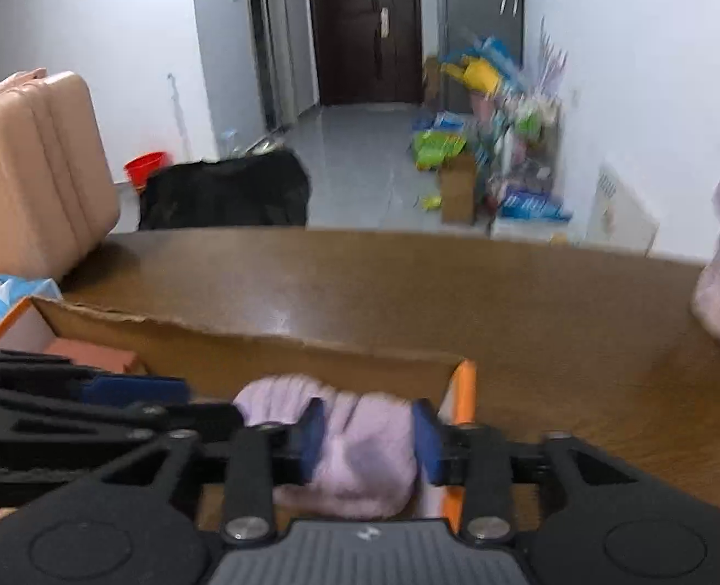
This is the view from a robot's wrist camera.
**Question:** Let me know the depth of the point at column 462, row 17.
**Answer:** Roughly 7.0 feet.

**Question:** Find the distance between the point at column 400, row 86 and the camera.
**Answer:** Roughly 13.2 feet.

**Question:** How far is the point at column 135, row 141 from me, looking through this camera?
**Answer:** Roughly 8.2 feet.

